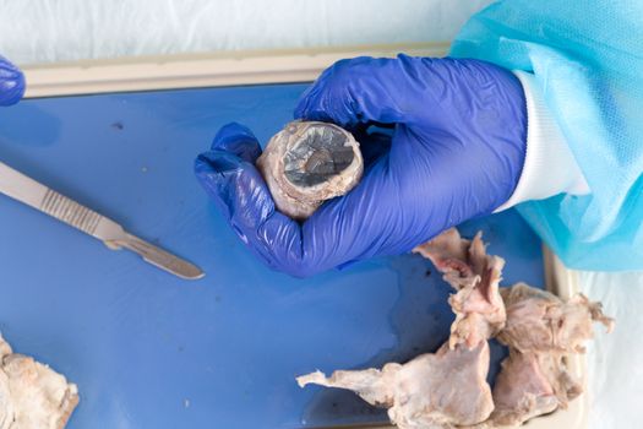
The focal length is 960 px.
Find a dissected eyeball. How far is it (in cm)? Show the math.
Location: (310, 166)
Endpoints: (268, 188), (357, 142)
Apparent size = sqrt((357 - 268)^2 + (188 - 142)^2) = 100 px
Physical size: about 3.6 cm
Distance = focal length * physical size / apparent size = 960 * 3.6 / 100 = 34.6 cm
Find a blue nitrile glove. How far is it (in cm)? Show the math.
Location: (403, 180)
Endpoints: (229, 220), (523, 107)
Apparent size = sqrt((523 - 229)^2 + (220 - 107)^2) = 315 px
Physical size: about 12.2 cm
Distance = focal length * physical size / apparent size = 960 * 12.2 / 315 = 37.2 cm
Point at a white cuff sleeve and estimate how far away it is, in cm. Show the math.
Location: (544, 153)
Endpoints: (533, 75), (549, 196)
Apparent size = sqrt((549 - 533)^2 + (196 - 75)^2) = 122 px
Physical size: about 4.9 cm
Distance = focal length * physical size / apparent size = 960 * 4.9 / 122 = 38.6 cm
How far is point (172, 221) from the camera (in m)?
0.430
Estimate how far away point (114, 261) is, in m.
0.424
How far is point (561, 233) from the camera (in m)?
0.423
